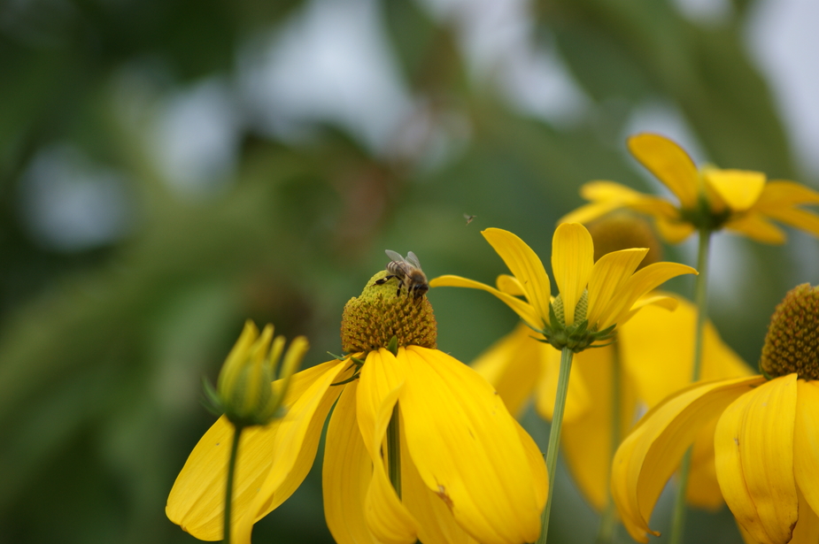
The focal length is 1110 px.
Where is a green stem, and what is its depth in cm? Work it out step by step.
Pixel: (394, 450)
Edges: (395, 403), (399, 498)
Apparent span = √((399 − 395)² + (498 − 403)²) = 95 px
True span ≈ 1.7 cm
Depth = focal length × true span / apparent span = 1110 × 1.7 / 95 = 19.9 cm
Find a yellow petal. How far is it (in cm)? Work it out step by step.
Pixel: (596, 426)
Edges: (589, 502), (603, 348)
Apparent span = √((603 − 589)² + (502 − 348)²) = 155 px
True span ≈ 4.2 cm
Depth = focal length × true span / apparent span = 1110 × 4.2 / 155 = 30.1 cm
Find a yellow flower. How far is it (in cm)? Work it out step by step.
Pixel: (592, 390)
Edges: (473, 366), (746, 374)
Apparent span = √((746 − 473)² + (374 − 366)²) = 273 px
True span ≈ 7.2 cm
Depth = focal length × true span / apparent span = 1110 × 7.2 / 273 = 29.3 cm
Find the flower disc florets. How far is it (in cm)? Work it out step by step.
Pixel: (793, 335)
Edges: (784, 375), (805, 283)
Apparent span = √((805 − 784)² + (375 − 283)²) = 94 px
True span ≈ 2.0 cm
Depth = focal length × true span / apparent span = 1110 × 2.0 / 94 = 23.6 cm
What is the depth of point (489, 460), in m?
0.186
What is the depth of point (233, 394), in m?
0.174
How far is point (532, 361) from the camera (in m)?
0.291
